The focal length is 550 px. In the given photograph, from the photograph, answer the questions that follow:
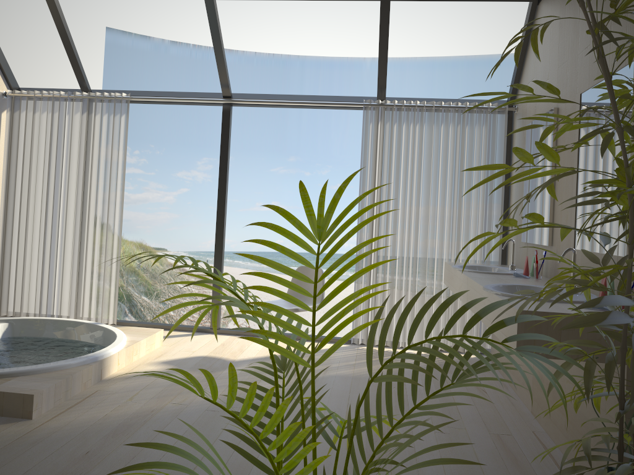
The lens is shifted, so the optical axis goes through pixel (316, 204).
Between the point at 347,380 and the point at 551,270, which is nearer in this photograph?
the point at 551,270

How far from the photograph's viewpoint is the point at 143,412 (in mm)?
2915

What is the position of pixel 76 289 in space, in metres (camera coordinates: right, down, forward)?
(-2.15, 0.76, 4.91)

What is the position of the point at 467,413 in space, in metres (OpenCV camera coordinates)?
(0.87, 1.20, 3.15)

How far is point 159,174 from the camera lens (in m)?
14.4

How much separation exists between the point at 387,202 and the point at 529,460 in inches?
96.7

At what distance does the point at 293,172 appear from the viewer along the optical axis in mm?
15171

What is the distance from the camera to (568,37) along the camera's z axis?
3.29 metres

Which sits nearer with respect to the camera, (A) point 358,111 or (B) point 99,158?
(B) point 99,158

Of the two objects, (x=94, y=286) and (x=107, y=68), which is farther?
(x=107, y=68)

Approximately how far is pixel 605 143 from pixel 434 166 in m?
3.54

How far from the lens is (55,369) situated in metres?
3.14

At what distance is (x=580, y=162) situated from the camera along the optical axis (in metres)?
3.00

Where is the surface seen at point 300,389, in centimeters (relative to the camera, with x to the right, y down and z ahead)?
(-3, 38, 111)

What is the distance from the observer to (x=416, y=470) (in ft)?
7.87

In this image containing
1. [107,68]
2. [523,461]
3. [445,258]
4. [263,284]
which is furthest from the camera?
[263,284]

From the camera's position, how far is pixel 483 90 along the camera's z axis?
14300mm

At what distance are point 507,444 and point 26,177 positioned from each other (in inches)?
178

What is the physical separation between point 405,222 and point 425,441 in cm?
215

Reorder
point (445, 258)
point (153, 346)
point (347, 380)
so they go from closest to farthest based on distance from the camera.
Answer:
point (347, 380), point (153, 346), point (445, 258)

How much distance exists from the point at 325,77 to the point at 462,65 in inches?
145

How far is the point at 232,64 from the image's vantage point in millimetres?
15020

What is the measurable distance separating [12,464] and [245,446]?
97 cm
